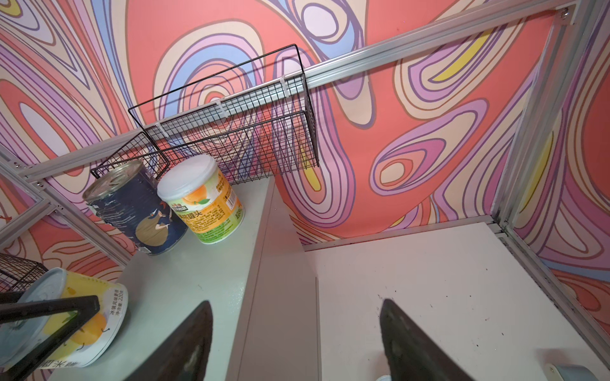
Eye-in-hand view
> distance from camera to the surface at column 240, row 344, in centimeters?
19.6 centimeters from the camera.
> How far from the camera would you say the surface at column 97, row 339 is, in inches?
About 8.1 inches.
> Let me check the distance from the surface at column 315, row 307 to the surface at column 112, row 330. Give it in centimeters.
It comes to 39.7 centimeters.
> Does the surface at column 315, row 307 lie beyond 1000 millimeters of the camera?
no
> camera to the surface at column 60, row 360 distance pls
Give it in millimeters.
Approximately 191 millimeters.
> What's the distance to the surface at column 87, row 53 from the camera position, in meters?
Roughly 0.432 meters from the viewpoint.
